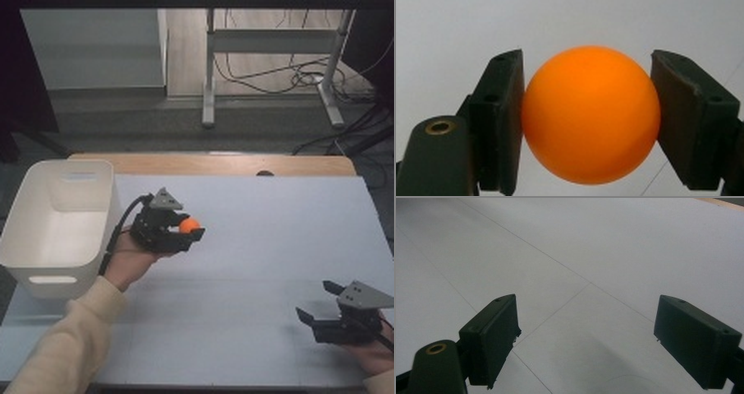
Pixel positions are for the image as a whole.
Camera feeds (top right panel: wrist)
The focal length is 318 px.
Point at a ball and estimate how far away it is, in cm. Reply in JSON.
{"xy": [592, 116], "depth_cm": 9.5}
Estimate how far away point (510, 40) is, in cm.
27.8
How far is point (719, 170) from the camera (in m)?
0.088
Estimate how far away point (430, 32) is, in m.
0.276
